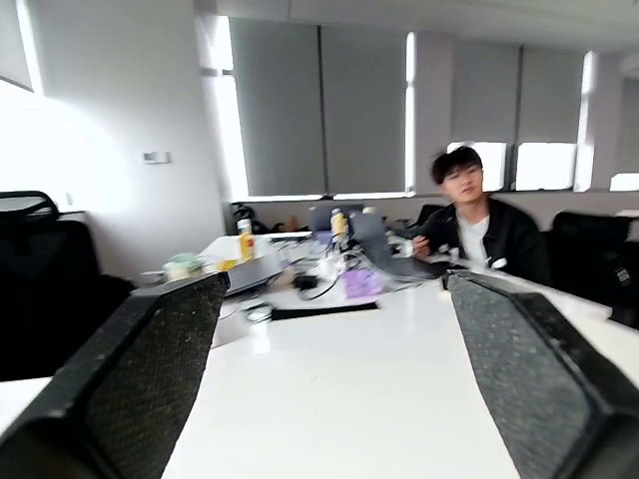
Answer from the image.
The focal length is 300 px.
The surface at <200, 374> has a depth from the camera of 3 in.
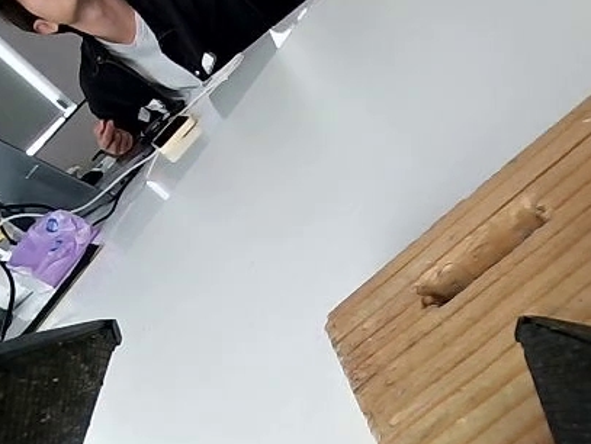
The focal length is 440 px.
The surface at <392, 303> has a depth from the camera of 5 in.
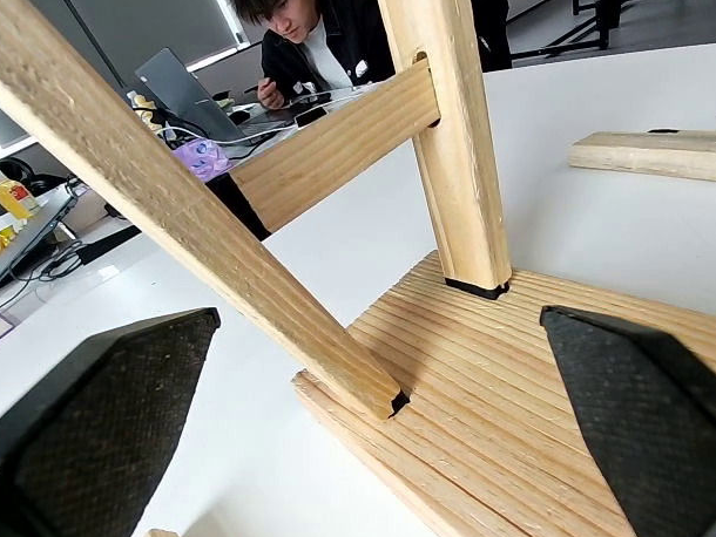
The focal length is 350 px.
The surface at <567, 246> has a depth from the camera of 10 in.
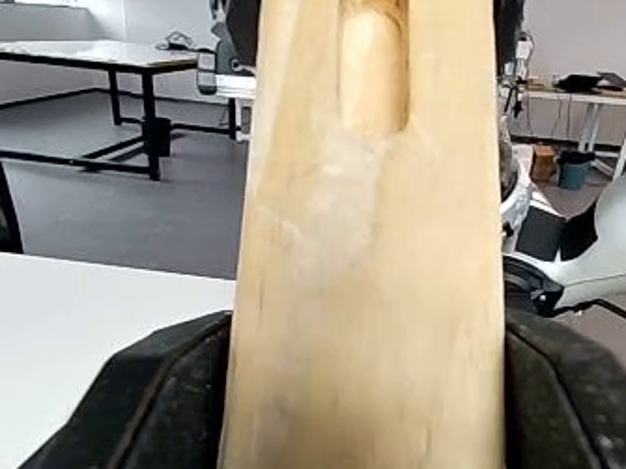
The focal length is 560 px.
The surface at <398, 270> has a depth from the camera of 3 in.
